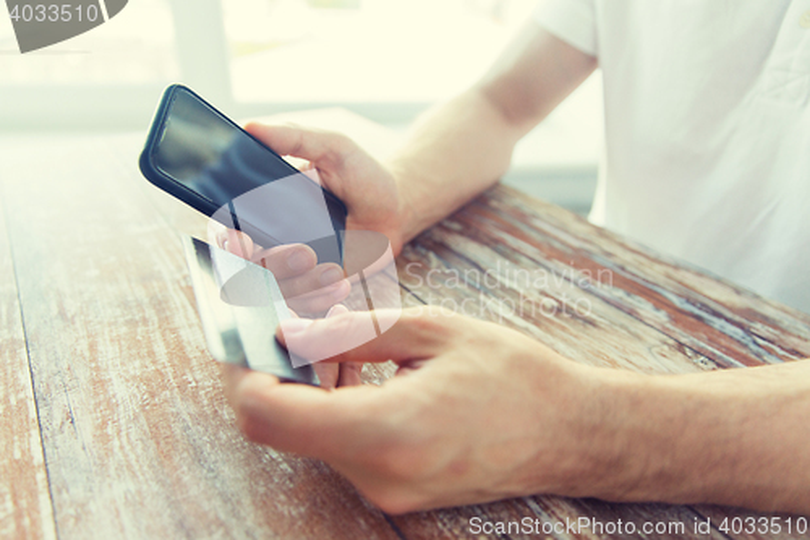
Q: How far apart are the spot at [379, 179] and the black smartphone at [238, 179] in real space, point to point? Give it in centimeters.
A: 10.7 centimeters
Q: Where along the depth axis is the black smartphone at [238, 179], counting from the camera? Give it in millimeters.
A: 321 millimeters
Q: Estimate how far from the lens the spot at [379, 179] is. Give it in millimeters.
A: 400 millimeters
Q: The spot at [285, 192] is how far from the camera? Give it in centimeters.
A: 34.4 centimeters
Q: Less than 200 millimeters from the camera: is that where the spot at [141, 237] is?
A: Nope
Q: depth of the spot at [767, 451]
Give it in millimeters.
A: 248 millimeters
